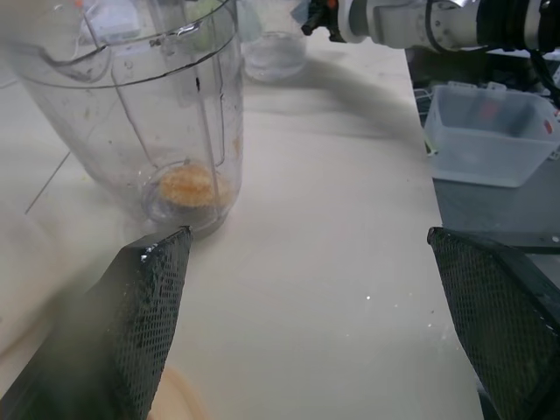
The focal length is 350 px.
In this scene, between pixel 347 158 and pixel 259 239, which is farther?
pixel 347 158

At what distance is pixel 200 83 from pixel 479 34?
283 mm

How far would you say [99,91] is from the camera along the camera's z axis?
15.5cm

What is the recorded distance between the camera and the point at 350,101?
17.00 inches

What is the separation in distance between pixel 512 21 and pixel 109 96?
12.96 inches

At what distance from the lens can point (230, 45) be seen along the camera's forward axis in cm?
17.8

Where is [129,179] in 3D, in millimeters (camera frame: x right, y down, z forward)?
(-94, -19, 217)

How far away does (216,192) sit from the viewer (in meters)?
0.259

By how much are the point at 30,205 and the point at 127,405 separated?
0.350 metres

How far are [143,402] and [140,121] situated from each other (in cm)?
14.4

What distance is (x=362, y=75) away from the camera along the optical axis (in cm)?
47.1

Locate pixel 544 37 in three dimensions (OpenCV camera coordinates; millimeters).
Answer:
(223, -145, 285)

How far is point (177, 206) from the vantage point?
0.815ft

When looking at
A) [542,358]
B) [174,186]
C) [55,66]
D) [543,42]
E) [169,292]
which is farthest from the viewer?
[543,42]

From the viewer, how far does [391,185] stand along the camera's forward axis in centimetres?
34.3

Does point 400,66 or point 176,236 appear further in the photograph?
point 400,66

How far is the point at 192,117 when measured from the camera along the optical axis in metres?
0.190

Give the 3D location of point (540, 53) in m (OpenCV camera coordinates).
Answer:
(0.236, -0.141, 0.306)

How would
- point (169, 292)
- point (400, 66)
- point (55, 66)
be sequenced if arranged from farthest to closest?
1. point (400, 66)
2. point (55, 66)
3. point (169, 292)

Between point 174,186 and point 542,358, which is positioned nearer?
point 542,358

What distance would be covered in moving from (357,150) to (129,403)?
34.8 centimetres

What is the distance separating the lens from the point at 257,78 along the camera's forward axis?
461 mm

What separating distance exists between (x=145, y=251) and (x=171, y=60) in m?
0.116
